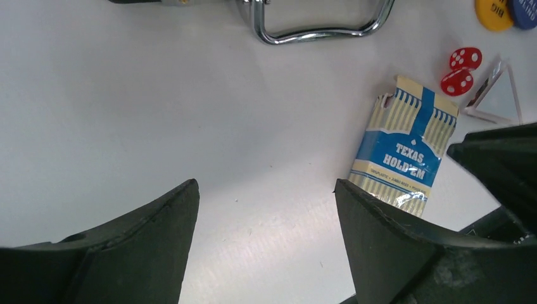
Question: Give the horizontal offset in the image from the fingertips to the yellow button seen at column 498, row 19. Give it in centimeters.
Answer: Right 21.9 cm

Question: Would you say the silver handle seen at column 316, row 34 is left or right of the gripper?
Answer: Right

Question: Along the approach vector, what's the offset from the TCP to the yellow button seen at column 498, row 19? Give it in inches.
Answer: Around 7.0 in

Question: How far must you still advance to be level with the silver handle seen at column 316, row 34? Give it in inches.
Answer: Around 4.9 in

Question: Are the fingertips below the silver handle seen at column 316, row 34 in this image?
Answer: Yes

